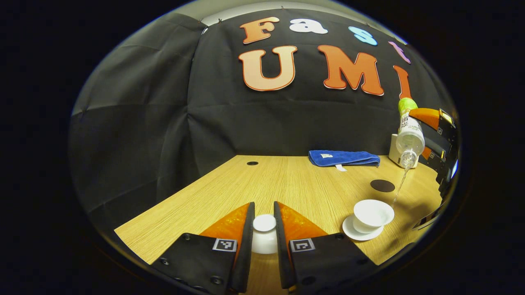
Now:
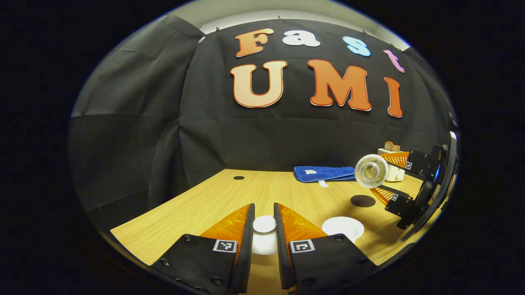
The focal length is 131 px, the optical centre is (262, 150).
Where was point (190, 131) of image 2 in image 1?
[200, 118]
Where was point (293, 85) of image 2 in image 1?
[305, 69]
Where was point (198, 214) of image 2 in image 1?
[212, 203]
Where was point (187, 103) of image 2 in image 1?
[195, 90]
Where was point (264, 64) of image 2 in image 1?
[273, 49]
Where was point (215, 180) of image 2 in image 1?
[228, 167]
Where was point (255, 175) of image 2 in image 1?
[269, 160]
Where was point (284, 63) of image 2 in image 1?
[294, 48]
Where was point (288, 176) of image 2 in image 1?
[304, 160]
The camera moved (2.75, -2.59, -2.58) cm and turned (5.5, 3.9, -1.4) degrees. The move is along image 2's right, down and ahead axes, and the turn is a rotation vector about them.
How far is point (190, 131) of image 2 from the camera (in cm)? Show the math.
Same point in image 1: (200, 118)
Lens distortion: too large to triangulate
Depth: about 69.8 cm
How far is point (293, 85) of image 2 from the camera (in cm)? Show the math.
Same point in image 1: (305, 69)
Lens distortion: too large to triangulate
Depth: about 61.3 cm
